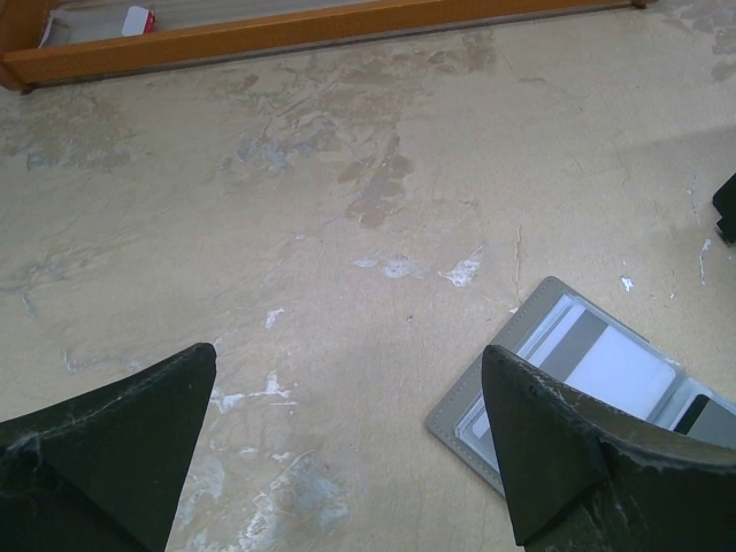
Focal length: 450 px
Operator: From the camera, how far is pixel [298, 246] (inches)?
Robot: Close to 10.3in.
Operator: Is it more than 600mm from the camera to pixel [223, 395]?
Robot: no
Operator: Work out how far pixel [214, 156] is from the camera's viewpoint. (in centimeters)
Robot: About 29.8cm from the camera.
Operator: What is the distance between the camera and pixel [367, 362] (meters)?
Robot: That's 0.228m.
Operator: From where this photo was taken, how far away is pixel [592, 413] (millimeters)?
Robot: 89mm.
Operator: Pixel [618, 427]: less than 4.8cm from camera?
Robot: no
